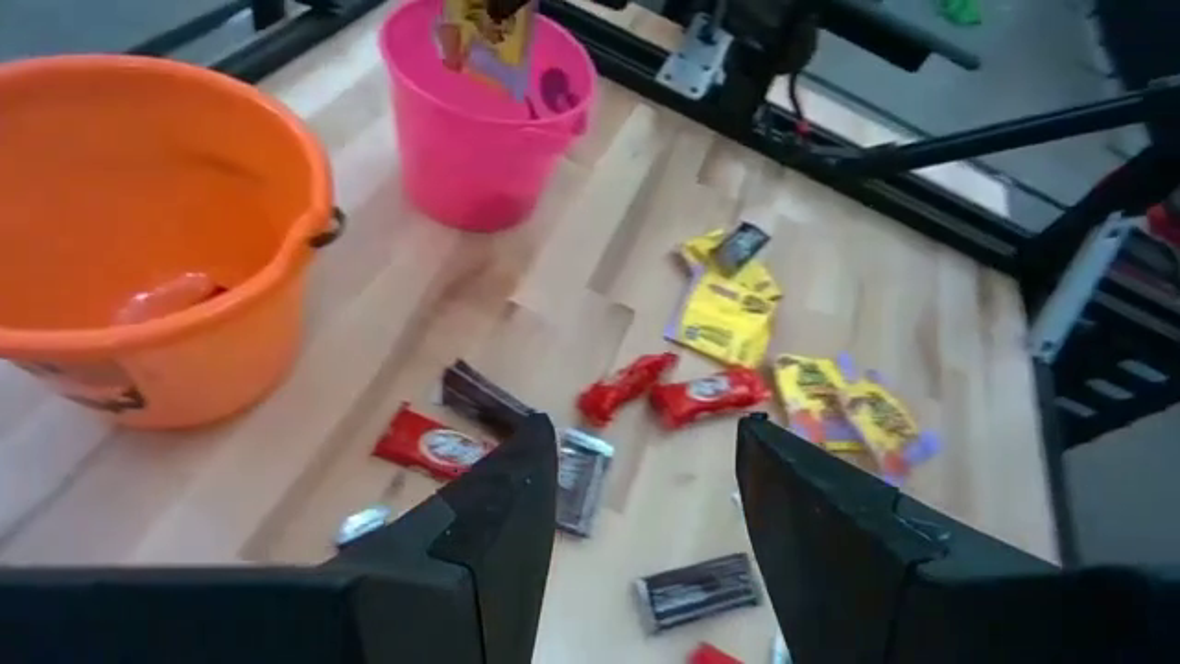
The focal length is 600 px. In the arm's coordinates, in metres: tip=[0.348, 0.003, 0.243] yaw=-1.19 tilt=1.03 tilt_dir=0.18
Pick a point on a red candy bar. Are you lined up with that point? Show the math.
Red candy bar: at (603, 397)
Where the gripper would land, going straight down: (467, 661)
Error right in the picture ≈ 0.065 m
Error up in the picture ≈ 0.153 m
Picture right, in the arm's axes = (cos(yaw), sin(yaw)) = (cos(-1.19), sin(-1.19)) = (0.372, -0.928)
Picture up, in the arm's axes = (-sin(yaw), cos(yaw)) = (0.928, 0.372)
Move = error right × picture right + error up × picture up = 0.065 × (0.372, -0.928) + 0.153 × (0.928, 0.372) = (0.166, -0.003) m
New position = tip + move = (0.348, 0.003) + (0.166, -0.003) = (0.514, 0.000) m
Distance to move = √(0.166² + (-0.003)²) = 0.166 m
Lined up (within 0.02 m)? 0.166 ≥ 0.02, so no
